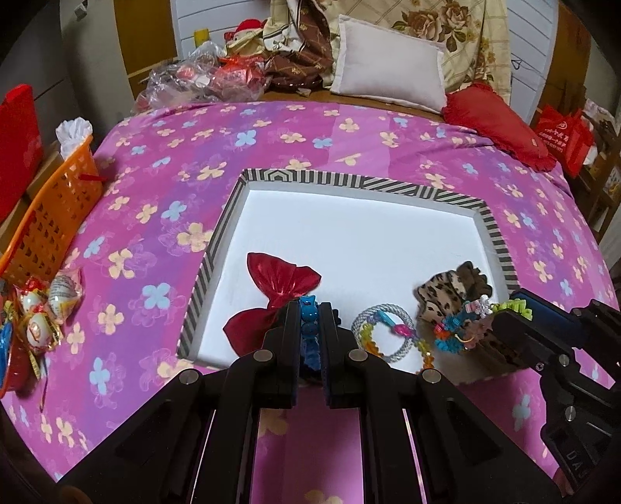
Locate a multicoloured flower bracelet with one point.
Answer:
(462,325)

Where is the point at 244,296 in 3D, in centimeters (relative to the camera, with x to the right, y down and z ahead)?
(-6.0, 4.1, 22.2)

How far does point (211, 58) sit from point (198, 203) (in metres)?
0.678

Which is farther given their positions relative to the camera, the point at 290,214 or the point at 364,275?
the point at 290,214

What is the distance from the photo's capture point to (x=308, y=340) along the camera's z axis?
0.121 m

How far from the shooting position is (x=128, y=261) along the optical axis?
236 millimetres

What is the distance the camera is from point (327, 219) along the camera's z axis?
0.905ft

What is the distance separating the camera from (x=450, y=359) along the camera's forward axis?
183 mm

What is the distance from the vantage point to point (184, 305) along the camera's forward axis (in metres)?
0.216

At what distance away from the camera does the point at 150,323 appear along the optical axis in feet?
0.667

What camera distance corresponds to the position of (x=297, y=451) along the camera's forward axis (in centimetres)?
14.5

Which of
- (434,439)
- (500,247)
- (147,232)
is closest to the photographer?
(434,439)

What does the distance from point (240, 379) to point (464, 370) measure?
0.218 m

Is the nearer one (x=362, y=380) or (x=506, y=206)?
(x=362, y=380)

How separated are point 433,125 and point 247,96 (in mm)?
498

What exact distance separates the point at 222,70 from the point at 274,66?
6.67 inches

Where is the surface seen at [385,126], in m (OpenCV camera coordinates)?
(0.160, -0.261, 0.422)

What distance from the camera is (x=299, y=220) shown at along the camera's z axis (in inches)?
10.81
